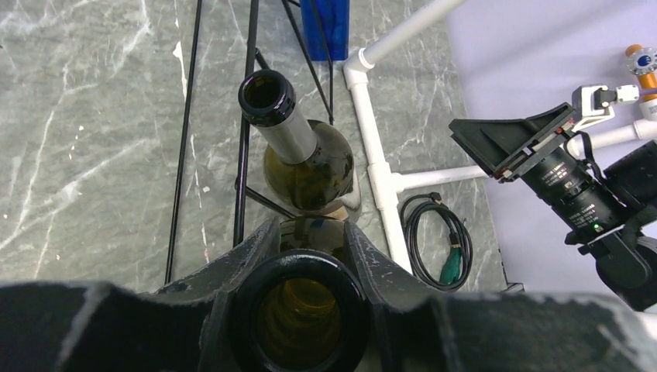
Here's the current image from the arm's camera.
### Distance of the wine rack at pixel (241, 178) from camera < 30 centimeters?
yes

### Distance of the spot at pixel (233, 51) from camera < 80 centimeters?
yes

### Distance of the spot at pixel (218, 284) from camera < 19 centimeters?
yes

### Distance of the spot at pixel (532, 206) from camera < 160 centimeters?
yes

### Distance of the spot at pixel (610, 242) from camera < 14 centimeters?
no

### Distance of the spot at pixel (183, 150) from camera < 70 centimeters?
yes

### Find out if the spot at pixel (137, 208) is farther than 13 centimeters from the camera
yes

